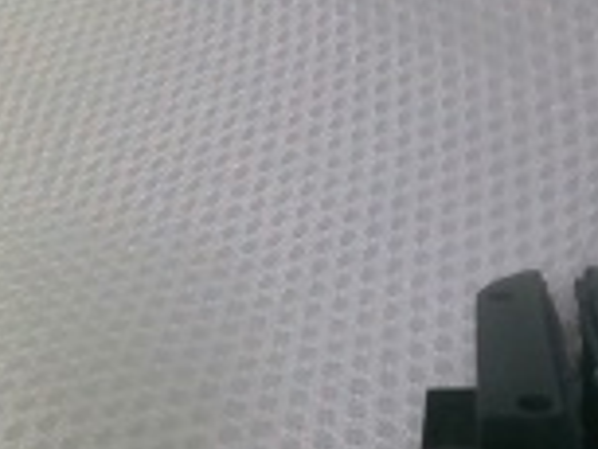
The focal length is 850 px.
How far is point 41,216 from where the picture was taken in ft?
0.497

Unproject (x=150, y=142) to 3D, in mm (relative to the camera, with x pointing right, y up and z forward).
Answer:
(-25, 14, 160)

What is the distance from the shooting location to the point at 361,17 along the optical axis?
0.166 m

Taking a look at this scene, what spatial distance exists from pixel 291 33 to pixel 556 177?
0.068 meters

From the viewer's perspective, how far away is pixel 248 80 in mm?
165

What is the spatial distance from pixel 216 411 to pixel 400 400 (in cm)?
2.3

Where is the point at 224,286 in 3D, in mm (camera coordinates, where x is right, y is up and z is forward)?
(-10, -9, 127)

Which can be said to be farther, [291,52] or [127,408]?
[291,52]

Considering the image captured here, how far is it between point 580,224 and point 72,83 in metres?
0.108

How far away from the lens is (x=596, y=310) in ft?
0.282

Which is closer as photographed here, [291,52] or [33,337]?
[33,337]

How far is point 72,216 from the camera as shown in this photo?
0.150 meters

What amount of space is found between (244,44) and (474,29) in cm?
4.6

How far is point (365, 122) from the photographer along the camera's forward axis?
146 mm

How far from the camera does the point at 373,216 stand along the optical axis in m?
0.130

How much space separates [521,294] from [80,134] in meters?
0.101

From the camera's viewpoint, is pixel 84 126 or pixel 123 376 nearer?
pixel 123 376

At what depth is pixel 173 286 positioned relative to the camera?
12.9 centimetres

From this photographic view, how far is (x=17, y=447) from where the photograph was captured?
0.347ft

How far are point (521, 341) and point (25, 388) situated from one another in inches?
2.46

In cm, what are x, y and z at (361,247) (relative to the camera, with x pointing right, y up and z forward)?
(0.9, -0.3, 12.5)
